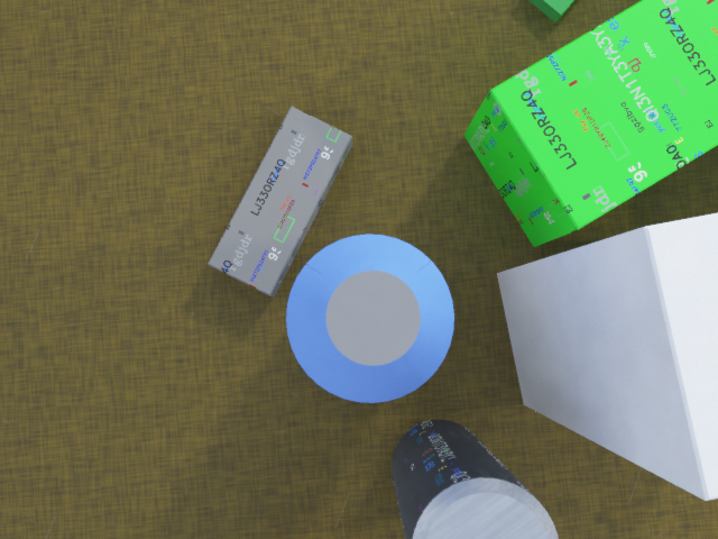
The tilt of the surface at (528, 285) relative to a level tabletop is 90 deg.
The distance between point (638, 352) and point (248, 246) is 21.2 cm.
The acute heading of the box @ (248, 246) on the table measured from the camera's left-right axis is 63 deg.
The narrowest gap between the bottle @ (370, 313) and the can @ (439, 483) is 3.3 cm.
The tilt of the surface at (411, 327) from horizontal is 0 deg.
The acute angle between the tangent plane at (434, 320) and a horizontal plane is 58 deg.
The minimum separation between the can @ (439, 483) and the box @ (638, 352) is 3.3 cm.
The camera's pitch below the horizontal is 86 deg.
